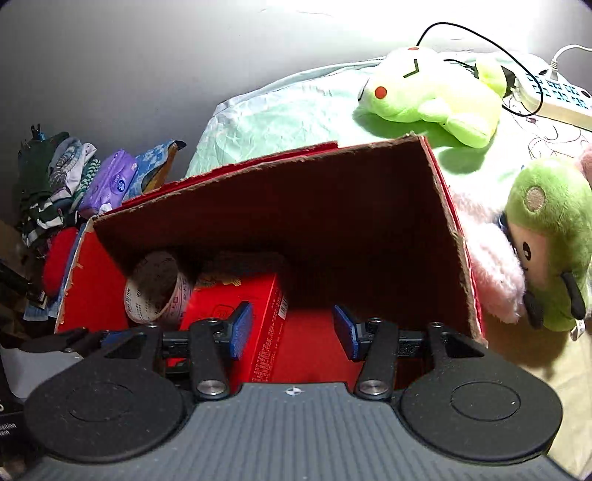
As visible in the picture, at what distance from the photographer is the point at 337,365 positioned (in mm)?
206

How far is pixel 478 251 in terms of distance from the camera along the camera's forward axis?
0.149m

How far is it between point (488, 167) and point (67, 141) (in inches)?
32.66

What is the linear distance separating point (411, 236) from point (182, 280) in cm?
20.3

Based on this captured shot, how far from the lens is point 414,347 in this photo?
0.087 meters

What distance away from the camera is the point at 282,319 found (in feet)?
0.759

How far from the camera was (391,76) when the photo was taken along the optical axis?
0.285 meters

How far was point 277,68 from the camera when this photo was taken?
0.479 meters

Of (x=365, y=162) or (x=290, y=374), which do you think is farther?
(x=290, y=374)

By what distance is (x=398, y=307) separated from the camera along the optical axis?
215mm

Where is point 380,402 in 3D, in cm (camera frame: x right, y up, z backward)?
(1.9, -3.7, -5.2)

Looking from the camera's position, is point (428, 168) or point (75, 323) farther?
point (75, 323)

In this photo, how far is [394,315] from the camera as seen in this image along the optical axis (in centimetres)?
21.3

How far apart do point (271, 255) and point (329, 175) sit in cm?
9.3

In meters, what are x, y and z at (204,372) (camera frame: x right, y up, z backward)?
(-0.024, -0.034, -0.063)

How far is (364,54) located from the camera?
0.437 metres

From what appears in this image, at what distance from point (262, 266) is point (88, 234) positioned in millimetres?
174

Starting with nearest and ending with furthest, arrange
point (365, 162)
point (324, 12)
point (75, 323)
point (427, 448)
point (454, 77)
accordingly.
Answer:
point (427, 448) → point (365, 162) → point (75, 323) → point (454, 77) → point (324, 12)

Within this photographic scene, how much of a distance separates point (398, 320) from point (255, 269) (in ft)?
0.416

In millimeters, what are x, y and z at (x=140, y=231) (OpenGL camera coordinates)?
(-144, 8, -228)

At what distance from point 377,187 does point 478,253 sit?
0.264ft

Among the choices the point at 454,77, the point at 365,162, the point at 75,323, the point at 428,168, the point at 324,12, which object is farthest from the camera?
the point at 324,12
